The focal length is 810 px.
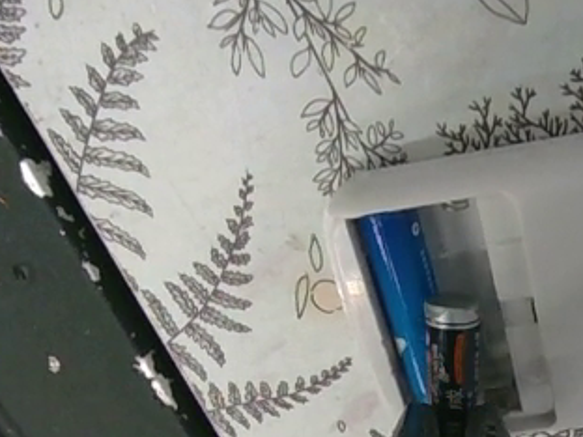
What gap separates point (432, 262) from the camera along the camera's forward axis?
0.14m

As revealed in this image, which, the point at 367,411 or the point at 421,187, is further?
the point at 367,411

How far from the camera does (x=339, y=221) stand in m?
0.14

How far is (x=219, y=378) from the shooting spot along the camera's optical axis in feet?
0.58

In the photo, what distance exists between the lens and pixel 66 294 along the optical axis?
17.3 centimetres

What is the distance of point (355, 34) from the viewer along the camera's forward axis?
0.446 feet

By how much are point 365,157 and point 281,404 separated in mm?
61

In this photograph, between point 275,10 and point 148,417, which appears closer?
point 275,10

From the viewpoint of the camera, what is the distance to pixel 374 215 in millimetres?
134

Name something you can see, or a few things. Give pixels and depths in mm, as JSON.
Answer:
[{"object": "blue battery", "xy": [400, 297], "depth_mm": 140}, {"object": "dark battery", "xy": [451, 352], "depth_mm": 133}]

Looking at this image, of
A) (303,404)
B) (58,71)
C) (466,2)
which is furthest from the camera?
(303,404)

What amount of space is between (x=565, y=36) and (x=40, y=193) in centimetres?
9.9

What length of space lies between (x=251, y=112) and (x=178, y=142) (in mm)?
15

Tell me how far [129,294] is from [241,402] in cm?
3.3

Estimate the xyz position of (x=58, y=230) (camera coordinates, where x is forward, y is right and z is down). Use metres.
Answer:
(0.167, -0.043, 0.003)

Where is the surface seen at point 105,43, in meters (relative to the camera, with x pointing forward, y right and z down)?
(0.147, -0.030, -0.028)

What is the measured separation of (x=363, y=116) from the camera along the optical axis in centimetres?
14.2

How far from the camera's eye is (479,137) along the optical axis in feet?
0.45
